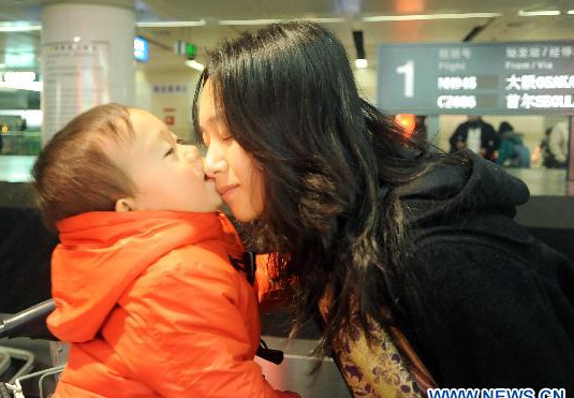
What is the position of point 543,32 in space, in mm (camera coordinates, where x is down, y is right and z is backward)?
(-1967, 3032, -6916)

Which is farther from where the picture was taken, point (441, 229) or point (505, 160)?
point (505, 160)

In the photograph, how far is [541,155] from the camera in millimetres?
5587

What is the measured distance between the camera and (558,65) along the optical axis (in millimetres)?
3153

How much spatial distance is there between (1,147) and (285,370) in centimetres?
490

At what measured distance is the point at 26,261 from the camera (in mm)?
1692

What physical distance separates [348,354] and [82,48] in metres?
4.10

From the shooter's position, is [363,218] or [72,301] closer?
[363,218]

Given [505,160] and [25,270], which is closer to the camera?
[25,270]

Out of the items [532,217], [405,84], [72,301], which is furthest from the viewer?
[405,84]

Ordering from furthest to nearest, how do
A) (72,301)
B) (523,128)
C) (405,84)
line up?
1. (523,128)
2. (405,84)
3. (72,301)

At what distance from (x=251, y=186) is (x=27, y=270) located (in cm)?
120

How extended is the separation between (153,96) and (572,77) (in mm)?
10608

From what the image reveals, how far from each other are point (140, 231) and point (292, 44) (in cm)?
37

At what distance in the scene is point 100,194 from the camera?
0.92 metres

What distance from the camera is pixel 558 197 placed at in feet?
4.63

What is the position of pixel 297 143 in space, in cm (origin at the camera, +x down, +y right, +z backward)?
(-7, 1, -71)

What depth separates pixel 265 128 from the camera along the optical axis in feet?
2.33

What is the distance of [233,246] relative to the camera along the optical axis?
1003 mm

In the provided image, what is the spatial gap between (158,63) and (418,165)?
11.1 m

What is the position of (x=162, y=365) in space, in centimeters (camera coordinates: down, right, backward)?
(23, -17, -79)

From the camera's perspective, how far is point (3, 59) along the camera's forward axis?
347 inches

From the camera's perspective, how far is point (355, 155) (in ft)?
2.41
